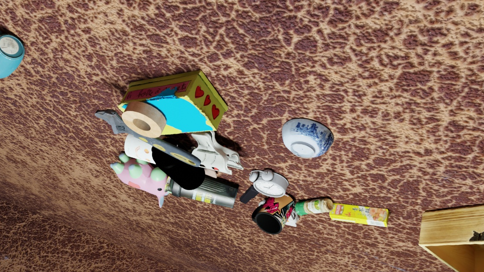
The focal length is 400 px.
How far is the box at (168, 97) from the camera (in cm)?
88.2
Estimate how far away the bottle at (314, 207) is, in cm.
111.3
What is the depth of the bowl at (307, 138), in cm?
85.0
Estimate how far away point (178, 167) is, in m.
1.02
